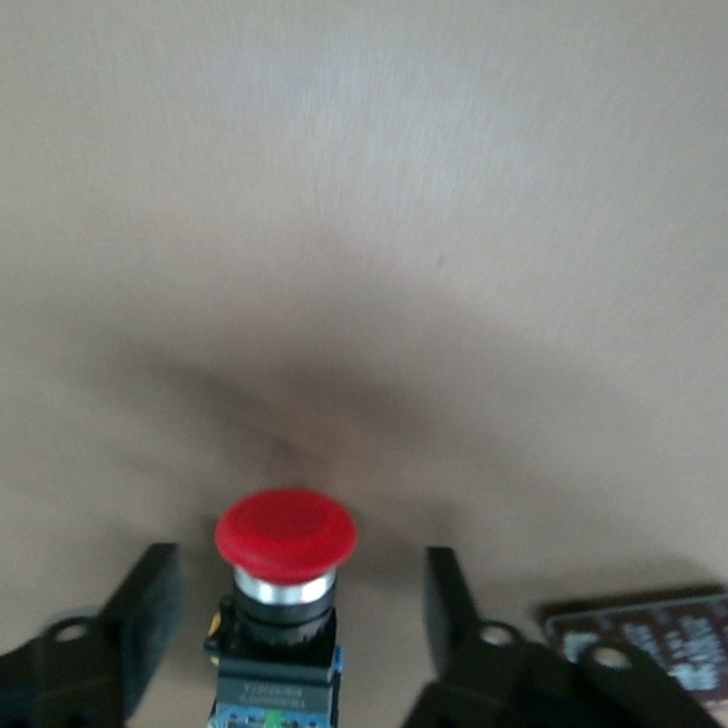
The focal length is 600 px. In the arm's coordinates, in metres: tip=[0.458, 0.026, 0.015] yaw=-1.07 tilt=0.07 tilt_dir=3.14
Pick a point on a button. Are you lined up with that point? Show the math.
Button: pixel (287, 533)
Going straight down, the gripper lands at: (305, 576)
Error right in the picture ≈ -0.004 m
Error up in the picture ≈ 0.015 m
Picture right, in the arm's axes = (cos(yaw), sin(yaw)) = (cos(-1.07), sin(-1.07)) = (0.480, -0.877)
Picture up, in the arm's axes = (-sin(yaw), cos(yaw)) = (0.877, 0.480)
Move = error right × picture right + error up × picture up = -0.004 × (0.480, -0.877) + 0.015 × (0.877, 0.480) = (0.011, 0.011) m
Target = tip + move = (0.458, 0.026) + (0.011, 0.011) = (0.469, 0.037) m
Distance to move = √(0.011² + 0.011²) = 0.016 m
Lined up (within 0.02 m)? 0.016 < 0.02, so yes
